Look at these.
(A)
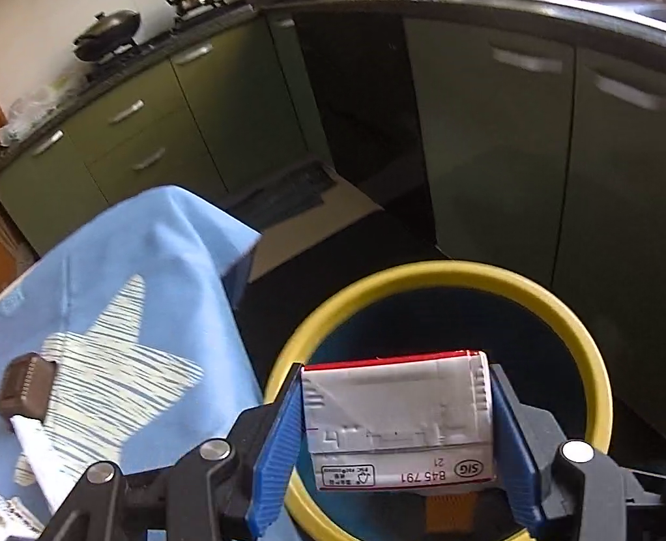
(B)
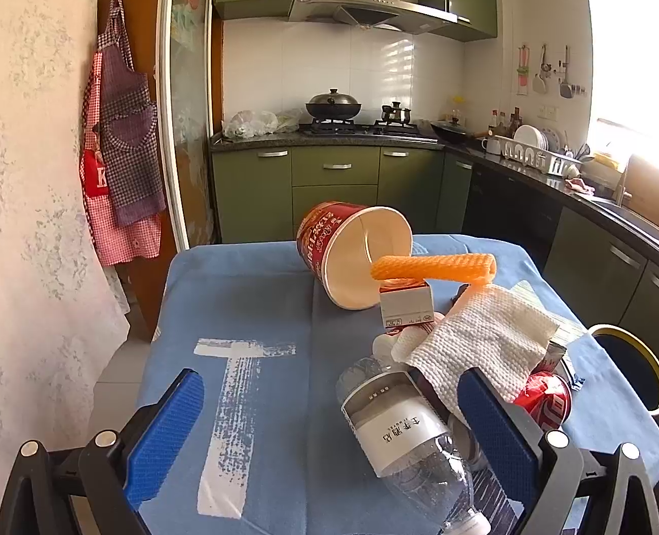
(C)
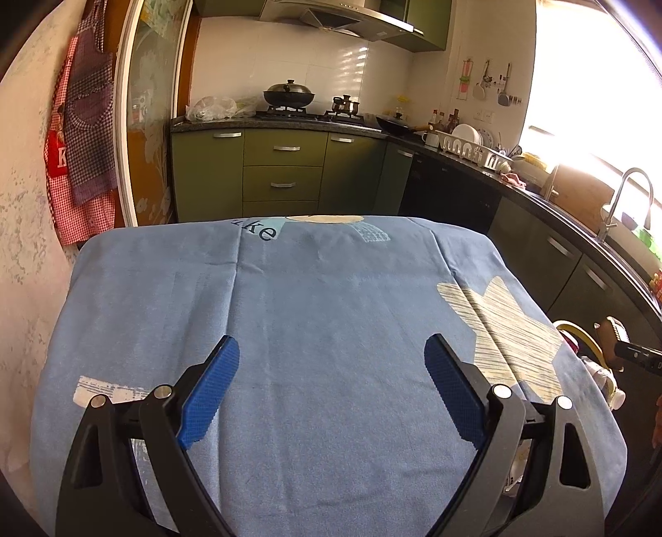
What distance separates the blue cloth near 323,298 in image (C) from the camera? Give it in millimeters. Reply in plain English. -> Depth: 246mm.
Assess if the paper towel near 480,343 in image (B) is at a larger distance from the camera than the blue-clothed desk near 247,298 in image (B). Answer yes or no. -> No.
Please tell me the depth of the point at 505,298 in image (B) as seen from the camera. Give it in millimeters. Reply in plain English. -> Maybe 266mm.
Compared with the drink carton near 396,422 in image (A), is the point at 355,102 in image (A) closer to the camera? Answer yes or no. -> No.
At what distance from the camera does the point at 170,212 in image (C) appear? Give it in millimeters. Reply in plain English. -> About 1186mm from the camera.
